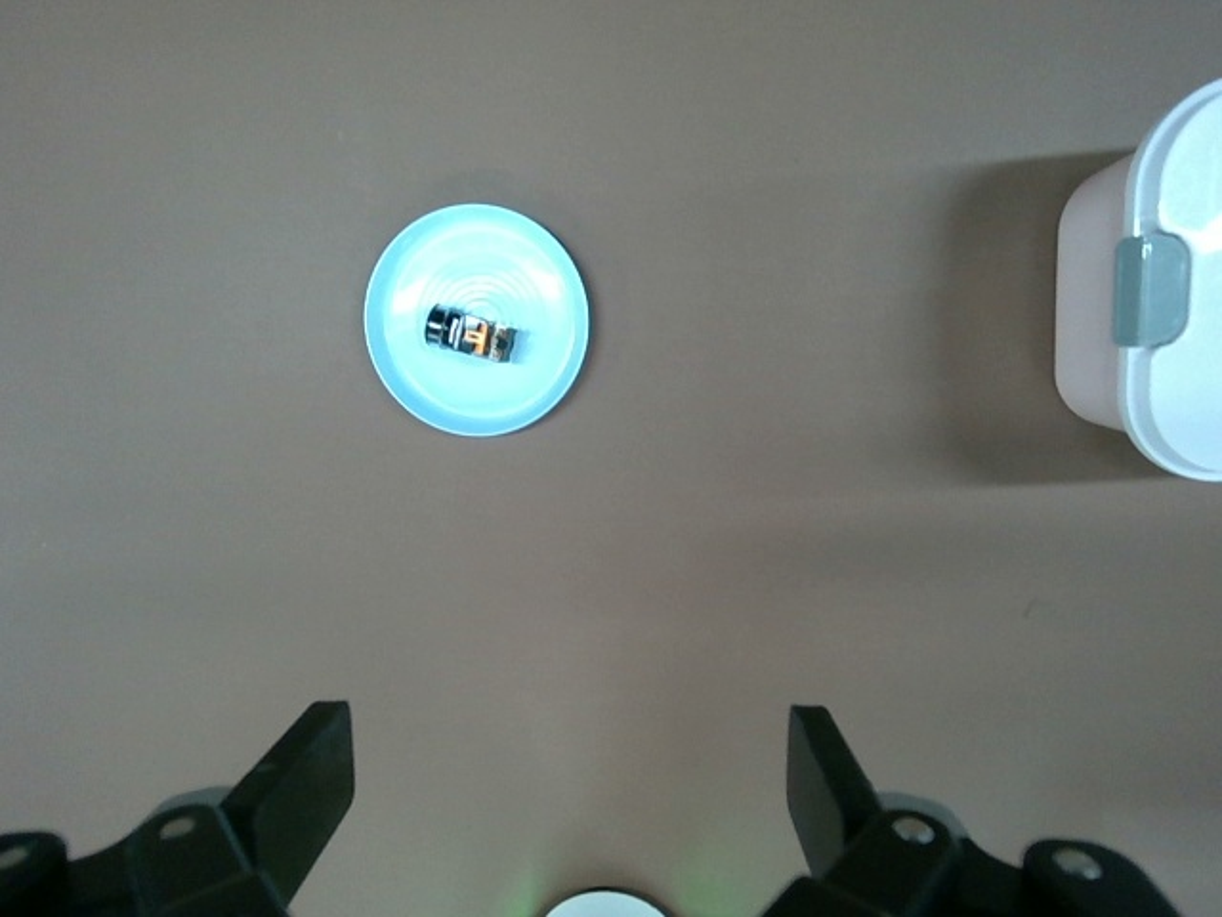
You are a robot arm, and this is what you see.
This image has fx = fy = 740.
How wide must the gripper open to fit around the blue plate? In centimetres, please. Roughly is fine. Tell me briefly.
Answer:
The width of the blue plate is 18 cm.
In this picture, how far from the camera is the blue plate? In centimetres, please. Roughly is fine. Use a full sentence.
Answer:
The distance between the camera and the blue plate comes out to 60 cm.
